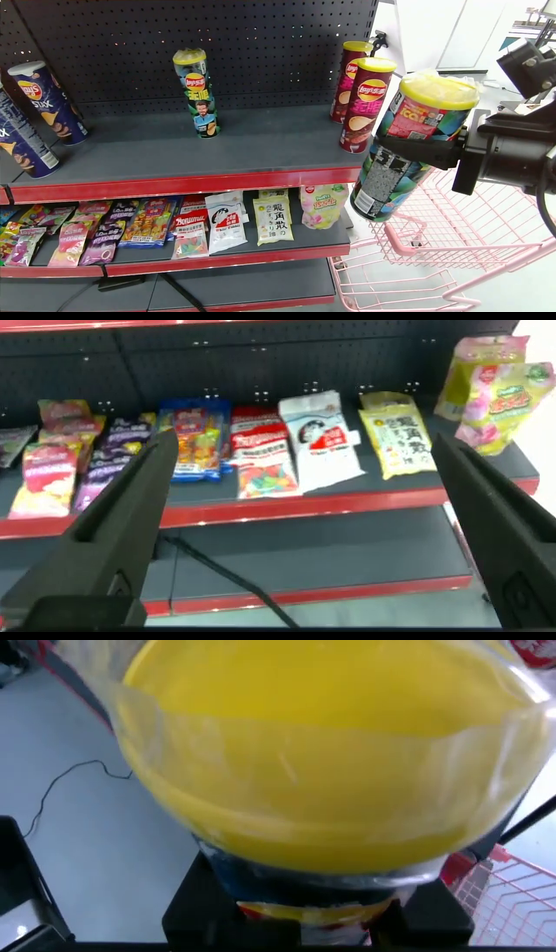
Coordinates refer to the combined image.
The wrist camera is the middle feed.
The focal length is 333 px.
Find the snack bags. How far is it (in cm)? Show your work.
Position in the image: (262, 466)
Opposite edges: (231, 458), (288, 447)
Size in the image = √((288 - 231)² + (458 - 447)²) = 58 px
True size ≈ 12.0 cm
Depth = focal length · true size / size in the image = 333 · 12.0 / 58 = 68.9 cm
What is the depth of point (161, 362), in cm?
72.4
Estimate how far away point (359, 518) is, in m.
1.04
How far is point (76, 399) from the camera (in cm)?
77.9
